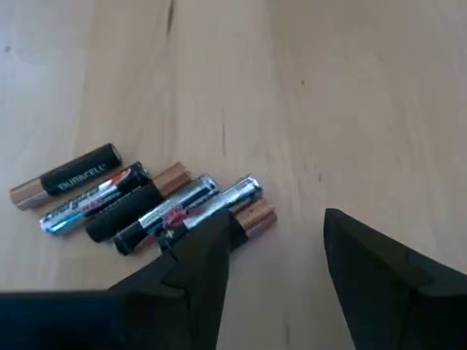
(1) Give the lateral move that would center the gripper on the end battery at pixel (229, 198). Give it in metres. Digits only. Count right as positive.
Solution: -0.018
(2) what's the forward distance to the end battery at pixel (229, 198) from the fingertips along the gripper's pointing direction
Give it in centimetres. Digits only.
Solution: 1.2
